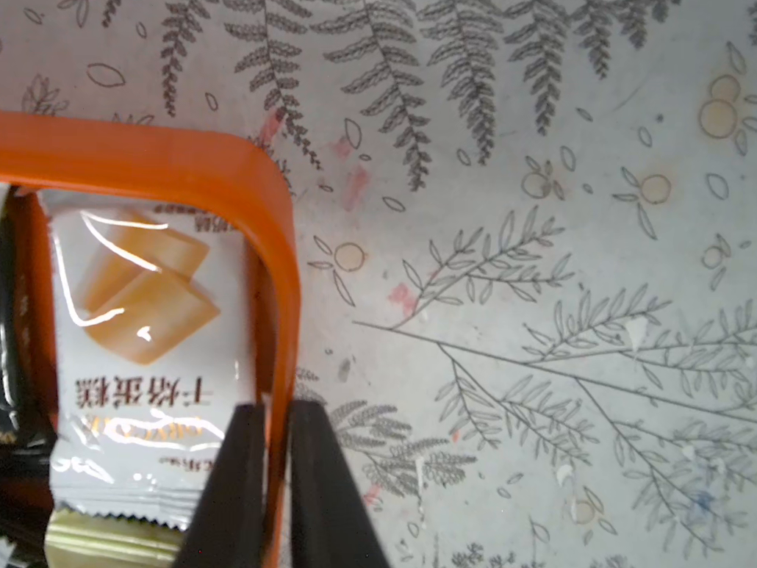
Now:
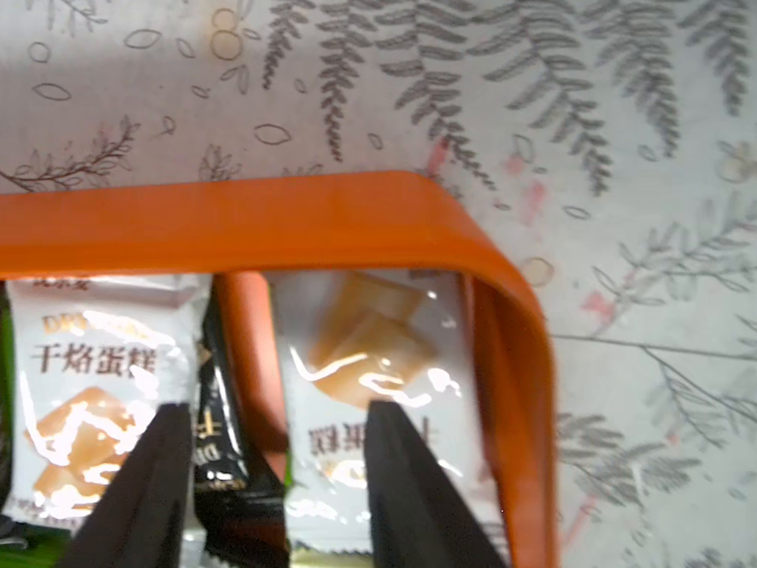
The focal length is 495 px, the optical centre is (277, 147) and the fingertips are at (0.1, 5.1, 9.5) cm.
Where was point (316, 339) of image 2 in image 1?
[94, 281]
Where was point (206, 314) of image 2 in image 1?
out of view
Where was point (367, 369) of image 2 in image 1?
[145, 322]
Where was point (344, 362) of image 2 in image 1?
[120, 311]
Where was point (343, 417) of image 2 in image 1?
[115, 370]
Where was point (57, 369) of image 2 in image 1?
out of view
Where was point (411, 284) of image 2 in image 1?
[197, 236]
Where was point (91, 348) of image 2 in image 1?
out of view
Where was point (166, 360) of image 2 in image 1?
out of view
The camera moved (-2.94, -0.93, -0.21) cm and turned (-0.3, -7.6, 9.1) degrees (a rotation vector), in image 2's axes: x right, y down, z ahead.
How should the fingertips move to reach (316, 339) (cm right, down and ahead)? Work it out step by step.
In image 1: (94, 281)
Lens distortion: small
Without the rotation = (94, 281) rotated by (0.3, 7.6, -9.1) degrees = (188, 295)
Disparity in x = 188 − 316 = -128 px
Pixels from centre = 188 − 277 = -89 px
Depth = (focal length × move right − pixels from centre × move ahead) ÷ disparity = (495 × (-2.94) − (-89) × (-0.21)) ÷ (-128) = (-1455.3 − 18.69) ÷ (-128) = -1473.99 ÷ (-128) = 11.5 cm
Right of the camera ≈ 0.9 cm
Down from the camera ≈ 4.2 cm
From the fingertips = (right, down, depth) − fingertips = (0.9, 4.2, 11.5) − (0.1, 5.1, 9.5) = (0.8, -0.9, 2.0) cm
Between the fingers? no
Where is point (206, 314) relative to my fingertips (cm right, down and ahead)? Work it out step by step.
In image 1: out of view, so can't triangulate
Estimated depth ≈ 12.7 cm
Right of the camera ≈ -1.8 cm
Down from the camera ≈ 4.0 cm
From the fingertips = (right, down, depth) − fingertips = (-1.8, 4.0, 12.7) − (0.1, 5.1, 9.5) = (-1.9, -1.1, 3.2) cm
Between the fingers? no
